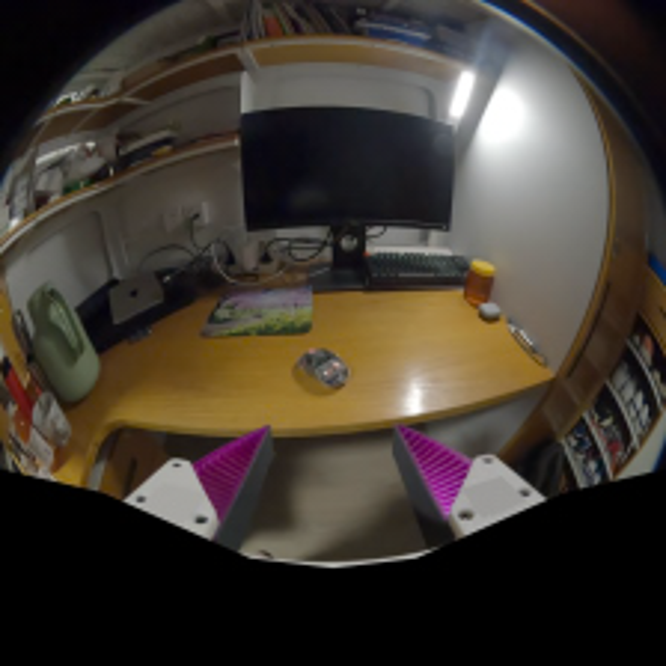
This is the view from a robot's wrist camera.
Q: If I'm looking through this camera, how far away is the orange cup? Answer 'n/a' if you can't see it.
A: Somewhere near 63.3 cm.
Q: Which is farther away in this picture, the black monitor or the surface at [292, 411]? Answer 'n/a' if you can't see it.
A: Probably the black monitor.
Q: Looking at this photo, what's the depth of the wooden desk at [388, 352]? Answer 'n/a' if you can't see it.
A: It's about 51.6 cm away.
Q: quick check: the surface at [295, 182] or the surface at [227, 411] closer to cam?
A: That's the surface at [227, 411].
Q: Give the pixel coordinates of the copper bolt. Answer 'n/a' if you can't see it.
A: n/a
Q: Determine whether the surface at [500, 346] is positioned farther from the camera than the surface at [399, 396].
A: yes
